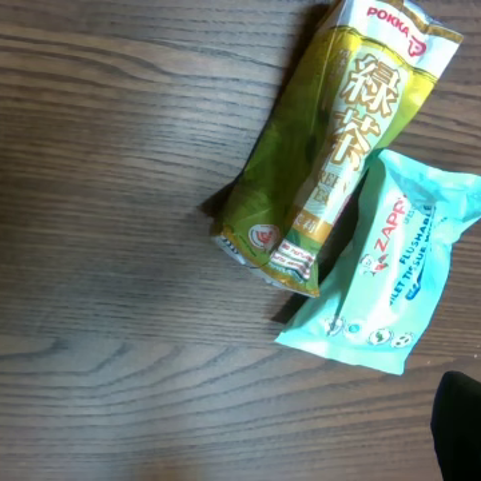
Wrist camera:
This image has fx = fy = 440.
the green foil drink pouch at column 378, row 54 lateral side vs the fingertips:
Right.
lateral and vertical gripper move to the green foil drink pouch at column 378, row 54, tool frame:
Right by 7.3 cm, up by 6.4 cm.
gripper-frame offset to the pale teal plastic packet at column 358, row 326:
Right by 8.7 cm, down by 7.1 cm, forward by 11.8 cm.
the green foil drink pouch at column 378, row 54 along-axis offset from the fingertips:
11.7 cm.
